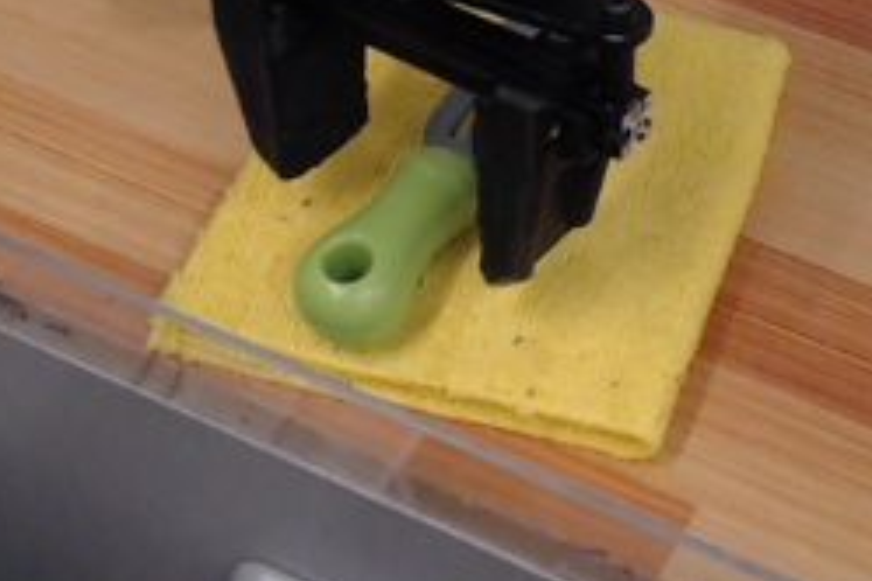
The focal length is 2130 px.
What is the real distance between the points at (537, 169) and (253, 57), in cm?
6.8
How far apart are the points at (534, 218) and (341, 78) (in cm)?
6.7
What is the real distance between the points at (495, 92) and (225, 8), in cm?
6.4
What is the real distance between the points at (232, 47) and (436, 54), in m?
0.046
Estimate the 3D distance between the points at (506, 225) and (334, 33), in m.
0.061
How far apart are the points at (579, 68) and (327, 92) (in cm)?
7.7
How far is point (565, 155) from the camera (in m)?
0.382
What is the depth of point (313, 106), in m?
0.427
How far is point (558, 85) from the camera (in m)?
0.373
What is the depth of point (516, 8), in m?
0.369
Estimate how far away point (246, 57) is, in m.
0.411
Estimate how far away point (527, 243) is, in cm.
39.2
